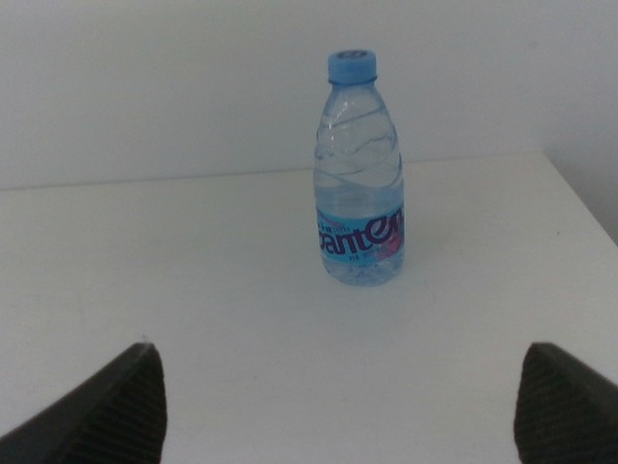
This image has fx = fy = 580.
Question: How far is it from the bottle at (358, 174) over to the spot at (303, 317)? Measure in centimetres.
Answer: Just about 10.9 centimetres.

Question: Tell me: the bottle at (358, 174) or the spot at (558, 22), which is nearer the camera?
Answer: It's the bottle at (358, 174).

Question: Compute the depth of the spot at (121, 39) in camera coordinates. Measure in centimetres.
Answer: 58.3 centimetres.

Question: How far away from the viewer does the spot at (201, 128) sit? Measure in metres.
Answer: Somewhere near 0.631 metres.

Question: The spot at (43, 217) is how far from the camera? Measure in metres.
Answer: That's 0.597 metres.

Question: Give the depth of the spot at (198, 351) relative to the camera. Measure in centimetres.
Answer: I'd estimate 39.3 centimetres.

